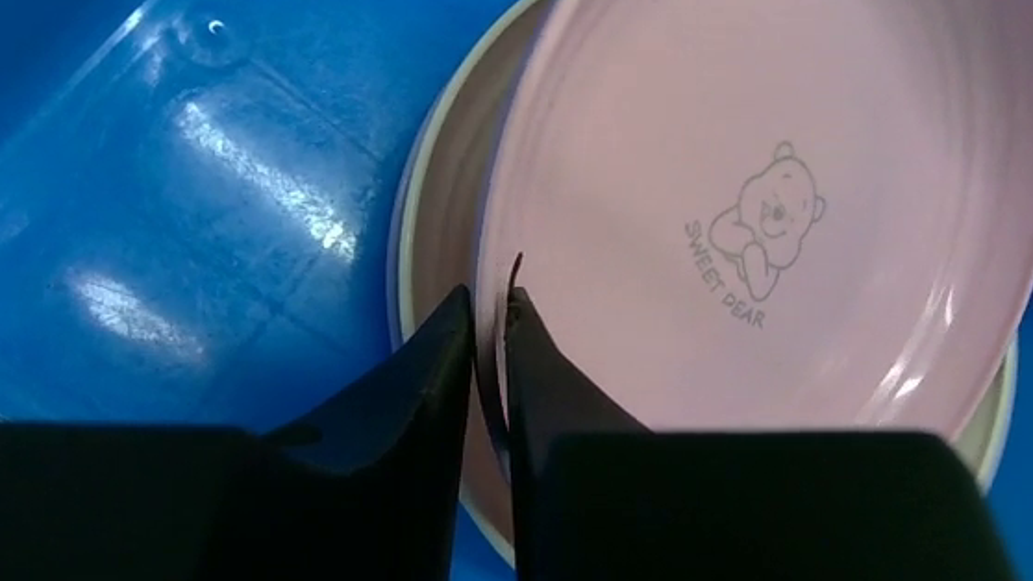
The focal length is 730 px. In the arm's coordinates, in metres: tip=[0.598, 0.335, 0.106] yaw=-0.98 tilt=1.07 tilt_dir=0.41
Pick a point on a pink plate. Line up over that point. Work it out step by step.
Pink plate: pixel (774, 176)
Going straight down, the gripper lands at: (419, 315)
Error right in the image ≈ 0.072 m
Error up in the image ≈ 0.032 m
Image right, in the arm's axes = (cos(yaw), sin(yaw)) = (cos(-0.98), sin(-0.98)) = (0.557, -0.830)
Image up, in the arm's axes = (-sin(yaw), cos(yaw)) = (0.830, 0.557)
Move = error right × image right + error up × image up = 0.072 × (0.557, -0.830) + 0.032 × (0.830, 0.557) = (0.067, -0.042) m
Goal = tip + move = (0.598, 0.335) + (0.067, -0.042) = (0.665, 0.293) m
Distance to move = √(0.067² + (-0.042)²) = 0.079 m
Already lined up (within 0.02 m)? 0.079 ≥ 0.02, so no
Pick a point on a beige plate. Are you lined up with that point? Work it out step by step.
Beige plate: pixel (450, 158)
Going straight down, the gripper lands at: (419, 315)
Error right in the image ≈ 0.003 m
Error up in the image ≈ 0.044 m
Image right, in the arm's axes = (cos(yaw), sin(yaw)) = (cos(-0.98), sin(-0.98)) = (0.557, -0.830)
Image up, in the arm's axes = (-sin(yaw), cos(yaw)) = (0.830, 0.557)
Move = error right × image right + error up × image up = 0.003 × (0.557, -0.830) + 0.044 × (0.830, 0.557) = (0.038, 0.022) m
Goal = tip + move = (0.598, 0.335) + (0.038, 0.022) = (0.636, 0.357) m
Distance to move = √(0.038² + 0.022²) = 0.044 m
Lined up (within 0.02 m)? 0.044 ≥ 0.02, so no
